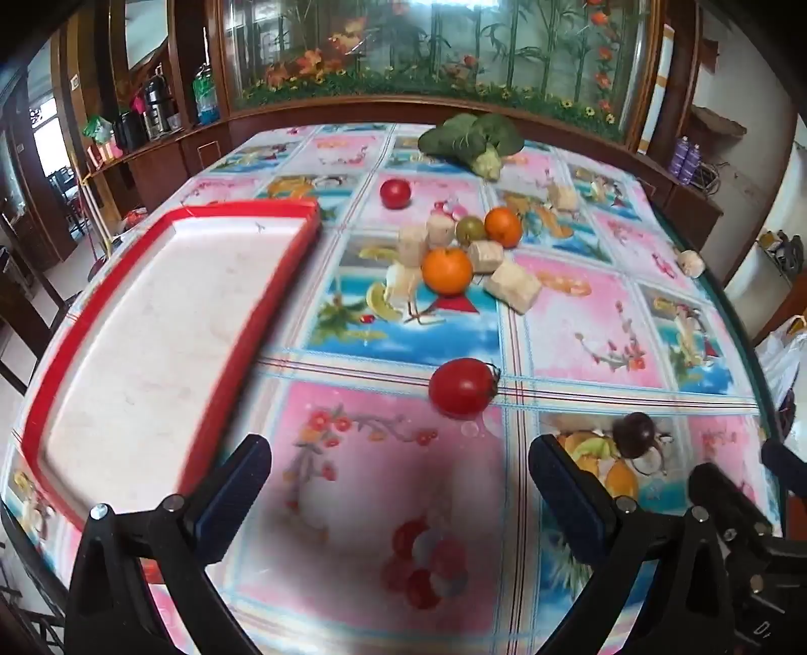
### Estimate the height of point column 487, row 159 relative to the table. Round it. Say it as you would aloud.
Three centimetres.

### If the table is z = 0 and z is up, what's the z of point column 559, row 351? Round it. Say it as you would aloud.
Zero centimetres.

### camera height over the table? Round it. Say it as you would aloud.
Fifteen centimetres.

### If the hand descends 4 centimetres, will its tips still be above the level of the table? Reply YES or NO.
NO.

